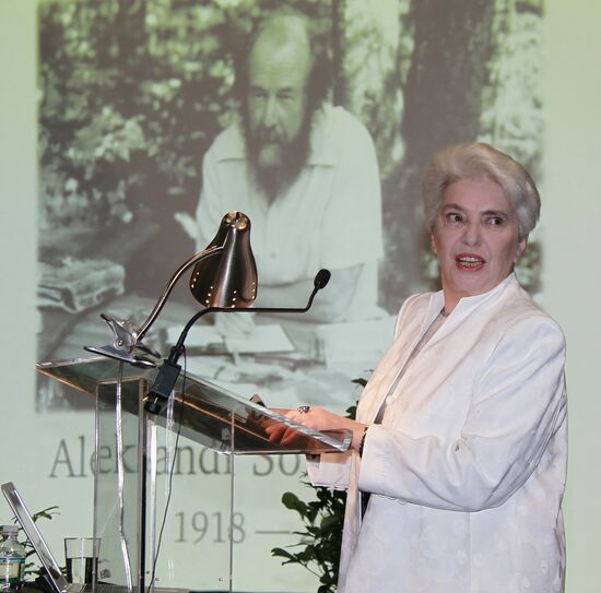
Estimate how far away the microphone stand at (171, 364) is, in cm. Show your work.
Edge pixels: (145, 397), (329, 271)
True size ≈ 38.8 cm
Size in pixels = √((329 - 145)² + (397 - 271)²) = 223 px
Focal length ≈ 2070 px
Distance from the camera = focal length · true size / size in pixels = 2070 · 38.8 / 223 = 360.2 cm
